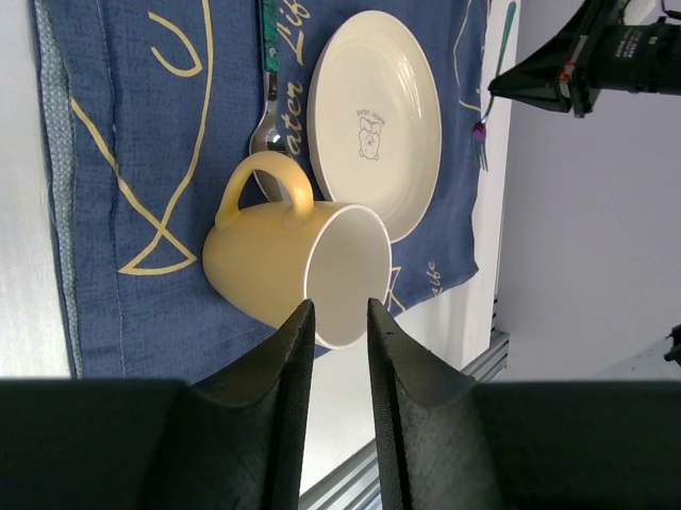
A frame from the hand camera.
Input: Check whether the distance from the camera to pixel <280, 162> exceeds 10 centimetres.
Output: yes
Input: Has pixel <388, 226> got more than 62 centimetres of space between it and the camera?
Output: no
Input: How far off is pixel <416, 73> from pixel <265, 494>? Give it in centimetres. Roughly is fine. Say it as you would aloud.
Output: forty-one centimetres
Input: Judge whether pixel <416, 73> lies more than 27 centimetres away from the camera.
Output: yes
